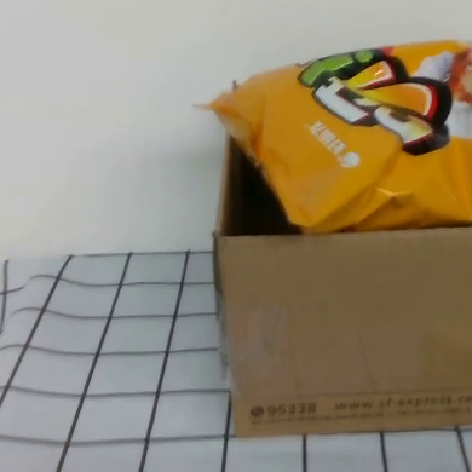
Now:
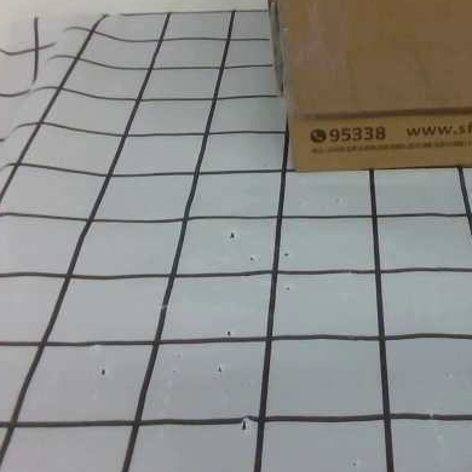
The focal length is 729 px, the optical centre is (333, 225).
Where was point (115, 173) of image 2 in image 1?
[73, 441]
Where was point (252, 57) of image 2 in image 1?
[202, 304]
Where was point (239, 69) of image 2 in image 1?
[190, 318]
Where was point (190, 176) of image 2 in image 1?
[141, 443]
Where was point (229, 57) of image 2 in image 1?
[182, 304]
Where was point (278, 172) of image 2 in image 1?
[221, 438]
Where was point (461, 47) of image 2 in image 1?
[377, 348]
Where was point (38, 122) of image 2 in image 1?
[5, 387]
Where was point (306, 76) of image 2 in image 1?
[247, 370]
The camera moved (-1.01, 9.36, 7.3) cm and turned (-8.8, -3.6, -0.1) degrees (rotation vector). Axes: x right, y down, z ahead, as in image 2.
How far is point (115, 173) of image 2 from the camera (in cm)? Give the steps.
In image 1: (73, 441)
Lens distortion: small
With the camera's turn undone = (73, 441) rotated by (8.8, 3.6, 0.1) degrees = (131, 320)
Shift in y = 320 - 173 = 147 px
Pixels from centre = 320 - 225 = 95 px
Depth = (focal length * move down - pixels from centre * move ahead) / shift = (729 * 9.36 - 95 * 7.3) / 147 = (6823.44 - 693.5) / 147 = 6129.94 / 147 = 41.7 cm
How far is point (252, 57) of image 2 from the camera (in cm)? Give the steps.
In image 1: (202, 304)
Lens distortion: small
With the camera's turn undone = (202, 304) rotated by (8.8, 3.6, 0.1) degrees = (249, 191)
Shift in y = 191 - 57 = 134 px
Pixels from centre = 191 - 225 = -34 px
Depth = (focal length * move down - pixels from centre * move ahead) / shift = (729 * 9.36 - (-34) * 7.3) / 134 = (6823.44 - (-248.2)) / 134 = 7071.64 / 134 = 52.8 cm
